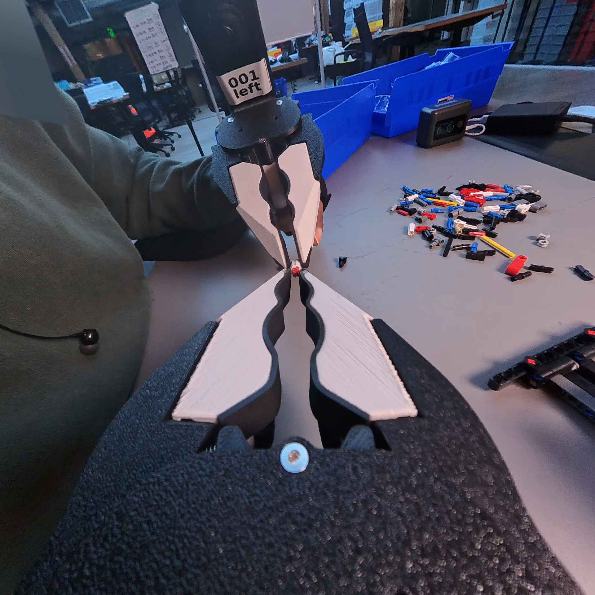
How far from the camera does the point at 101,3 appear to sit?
13.433 feet

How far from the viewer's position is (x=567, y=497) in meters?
0.125

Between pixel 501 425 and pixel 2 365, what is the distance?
1.020ft

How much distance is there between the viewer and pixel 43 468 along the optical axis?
15.0 cm

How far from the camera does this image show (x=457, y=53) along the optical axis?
60.2 centimetres

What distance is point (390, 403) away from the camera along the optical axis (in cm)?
6.6

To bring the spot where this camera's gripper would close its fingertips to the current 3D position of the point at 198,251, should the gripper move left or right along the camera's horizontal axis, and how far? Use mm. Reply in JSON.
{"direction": "left", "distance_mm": 138}

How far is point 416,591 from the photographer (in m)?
0.037

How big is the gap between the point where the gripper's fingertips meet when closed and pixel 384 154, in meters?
0.467

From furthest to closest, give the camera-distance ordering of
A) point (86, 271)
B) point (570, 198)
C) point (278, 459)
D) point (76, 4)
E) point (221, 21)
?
point (76, 4) → point (570, 198) → point (86, 271) → point (221, 21) → point (278, 459)

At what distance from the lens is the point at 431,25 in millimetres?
2314

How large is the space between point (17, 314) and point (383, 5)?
251.45 inches

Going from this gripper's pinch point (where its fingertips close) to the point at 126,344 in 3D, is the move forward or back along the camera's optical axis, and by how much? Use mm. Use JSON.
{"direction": "forward", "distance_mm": 87}

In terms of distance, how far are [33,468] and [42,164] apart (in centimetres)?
25.6

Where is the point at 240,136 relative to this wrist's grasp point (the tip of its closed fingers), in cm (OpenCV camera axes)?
(-4.7, -11.7, 5.2)

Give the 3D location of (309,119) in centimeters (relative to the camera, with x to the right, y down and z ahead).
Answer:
(1.0, -14.6, 20.5)

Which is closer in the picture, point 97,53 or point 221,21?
point 221,21

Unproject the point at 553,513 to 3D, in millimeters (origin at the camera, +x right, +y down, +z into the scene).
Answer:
(126, 106, 122)

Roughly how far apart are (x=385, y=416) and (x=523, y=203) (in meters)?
0.355

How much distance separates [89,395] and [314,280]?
197mm

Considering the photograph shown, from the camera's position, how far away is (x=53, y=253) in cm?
20.1

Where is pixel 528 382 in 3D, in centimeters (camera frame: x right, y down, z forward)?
(15.2, 5.6, 16.4)

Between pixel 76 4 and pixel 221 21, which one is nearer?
pixel 221 21

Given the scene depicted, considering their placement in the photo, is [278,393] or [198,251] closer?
[278,393]

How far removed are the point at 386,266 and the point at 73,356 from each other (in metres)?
0.292

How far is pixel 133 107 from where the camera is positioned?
12.174ft

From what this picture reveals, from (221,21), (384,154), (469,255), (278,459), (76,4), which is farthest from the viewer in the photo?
(76,4)
